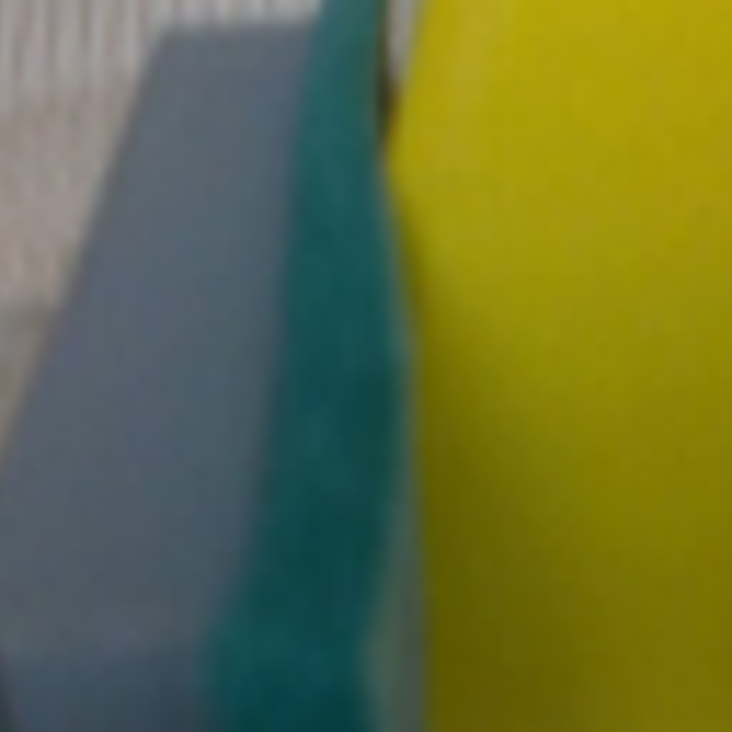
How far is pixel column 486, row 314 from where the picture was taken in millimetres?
63 mm
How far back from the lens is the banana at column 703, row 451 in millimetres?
64 mm
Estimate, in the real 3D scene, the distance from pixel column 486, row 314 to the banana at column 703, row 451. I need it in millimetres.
11 mm
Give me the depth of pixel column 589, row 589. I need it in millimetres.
65 mm
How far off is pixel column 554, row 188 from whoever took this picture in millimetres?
62 mm
